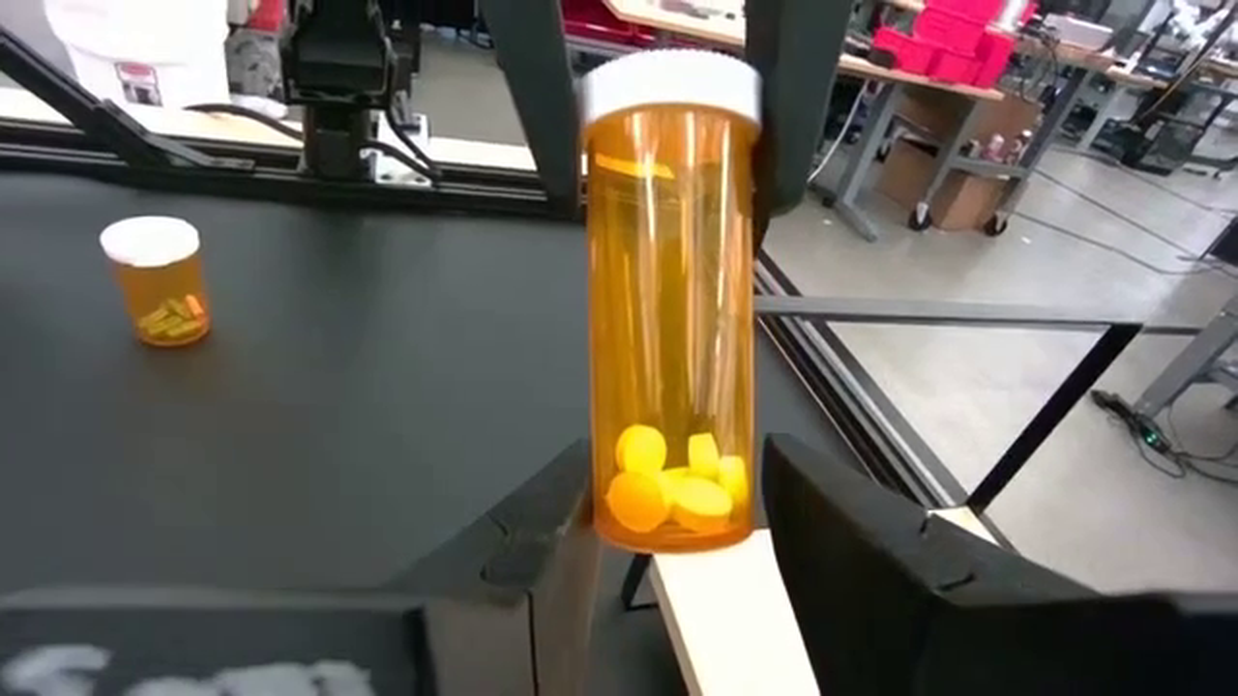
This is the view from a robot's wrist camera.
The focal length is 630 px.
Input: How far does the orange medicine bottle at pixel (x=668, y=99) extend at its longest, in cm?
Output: Best guess, 6.0 cm.
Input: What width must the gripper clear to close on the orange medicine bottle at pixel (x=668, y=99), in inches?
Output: Maybe 0.8 in.
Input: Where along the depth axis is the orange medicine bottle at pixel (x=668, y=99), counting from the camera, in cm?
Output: Roughly 7.5 cm from the viewpoint.
